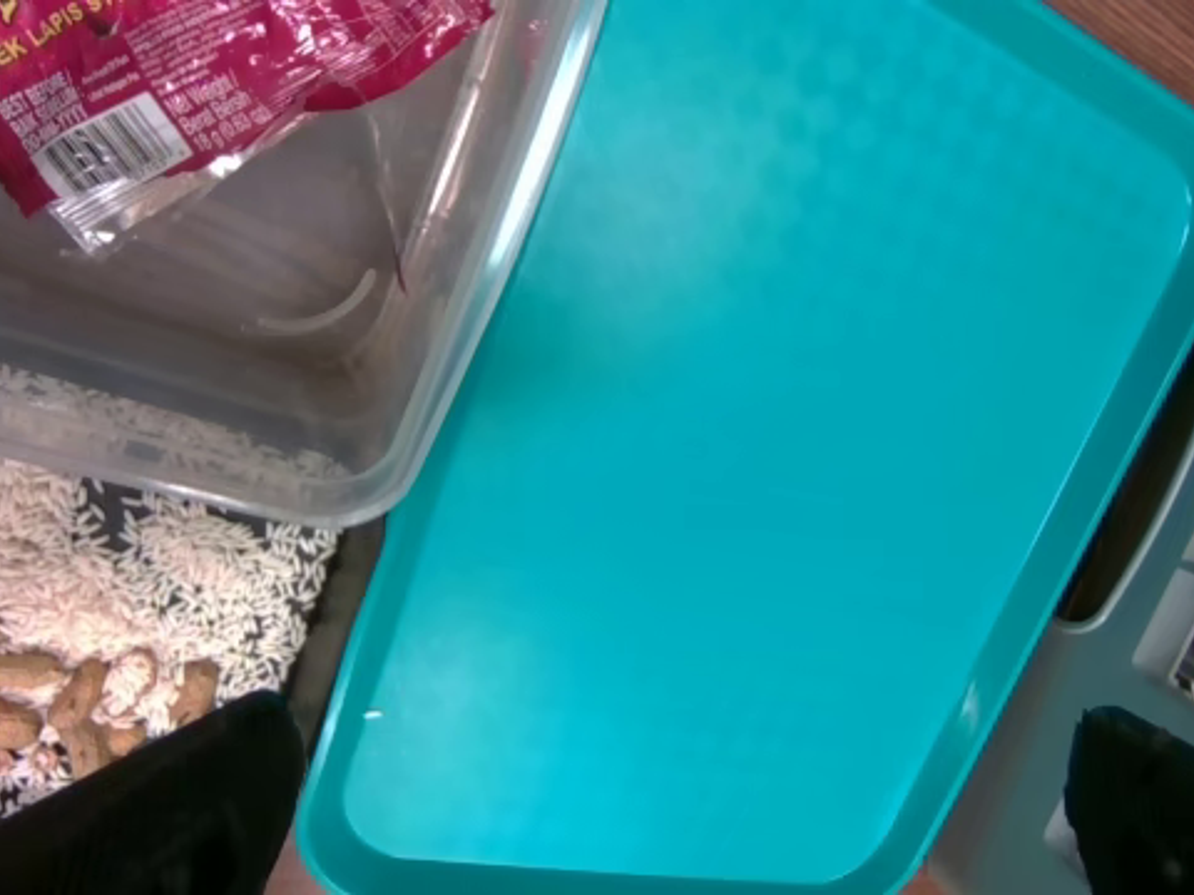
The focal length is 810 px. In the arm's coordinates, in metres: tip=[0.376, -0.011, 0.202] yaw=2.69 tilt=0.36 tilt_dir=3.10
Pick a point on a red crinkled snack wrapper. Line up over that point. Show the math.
Red crinkled snack wrapper: at (90, 90)
Going straight down, the gripper lands at: (491, 369)
Offset right in the picture ≈ -0.096 m
Offset up in the picture ≈ 0.083 m
Picture right, in the arm's axes = (cos(yaw), sin(yaw)) = (cos(2.69), sin(2.69)) = (-0.900, 0.436)
Picture up, in the arm's axes = (-sin(yaw), cos(yaw)) = (-0.436, -0.900)
Move = offset right × picture right + offset up × picture up = -0.096 × (-0.900, 0.436) + 0.083 × (-0.436, -0.900) = (0.050, -0.117) m
Goal = tip + move = (0.376, -0.011) + (0.050, -0.117) = (0.426, -0.128) m
Length of the move = √(0.050² + (-0.117)²) = 0.127 m
Already lined up (within 0.02 m)? 0.127 ≥ 0.02, so no
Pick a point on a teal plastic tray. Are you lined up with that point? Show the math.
Teal plastic tray: at (879, 249)
Going straight down, the gripper lands at: (491, 369)
Offset right in the picture ≈ 0.149 m
Offset up in the picture ≈ 0.039 m
Picture right, in the arm's axes = (cos(yaw), sin(yaw)) = (cos(2.69), sin(2.69)) = (-0.900, 0.436)
Picture up, in the arm's axes = (-sin(yaw), cos(yaw)) = (-0.436, -0.900)
Move = offset right × picture right + offset up × picture up = 0.149 × (-0.900, 0.436) + 0.039 × (-0.436, -0.900) = (-0.151, 0.030) m
Goal = tip + move = (0.376, -0.011) + (-0.151, 0.030) = (0.225, 0.019) m
Length of the move = √((-0.151)² + 0.030²) = 0.154 m
Lined up (within 0.02 m)? 0.154 ≥ 0.02, so no
